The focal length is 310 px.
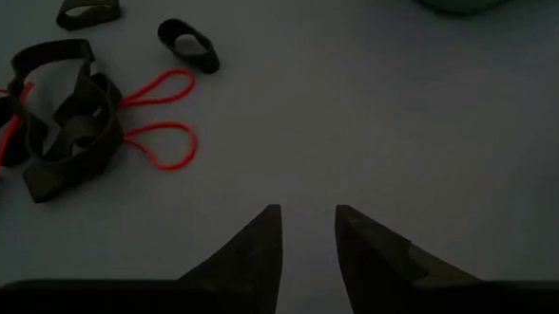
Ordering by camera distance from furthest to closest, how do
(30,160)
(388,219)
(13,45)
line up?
1. (13,45)
2. (30,160)
3. (388,219)

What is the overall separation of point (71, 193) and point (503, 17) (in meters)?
0.324

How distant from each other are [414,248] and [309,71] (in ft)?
0.566

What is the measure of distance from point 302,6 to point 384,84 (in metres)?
0.108

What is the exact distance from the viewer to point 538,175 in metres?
0.164

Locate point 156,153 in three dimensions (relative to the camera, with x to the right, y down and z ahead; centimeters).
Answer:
(-8.0, -0.2, 20.2)

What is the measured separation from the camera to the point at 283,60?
0.759 feet

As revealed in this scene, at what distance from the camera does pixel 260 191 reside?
0.179 metres

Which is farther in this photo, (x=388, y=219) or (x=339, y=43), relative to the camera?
(x=339, y=43)

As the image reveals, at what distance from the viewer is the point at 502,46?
0.213m

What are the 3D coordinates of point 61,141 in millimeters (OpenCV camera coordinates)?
(-127, -9, 181)

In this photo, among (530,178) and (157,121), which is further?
(157,121)

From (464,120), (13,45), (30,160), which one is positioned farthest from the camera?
(13,45)

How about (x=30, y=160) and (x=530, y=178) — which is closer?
(x=530, y=178)

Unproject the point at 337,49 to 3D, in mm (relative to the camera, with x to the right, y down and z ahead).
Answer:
(43, -80, 230)

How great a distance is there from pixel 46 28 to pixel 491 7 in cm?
37.9

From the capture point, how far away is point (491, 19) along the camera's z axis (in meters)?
0.228

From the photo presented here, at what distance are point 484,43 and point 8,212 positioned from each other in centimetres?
33.6

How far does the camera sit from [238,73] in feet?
0.755

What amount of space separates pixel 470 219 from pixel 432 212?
1.9cm

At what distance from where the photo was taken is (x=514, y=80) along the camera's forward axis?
197 millimetres

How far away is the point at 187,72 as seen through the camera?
23.5 centimetres

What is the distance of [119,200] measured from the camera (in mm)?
187
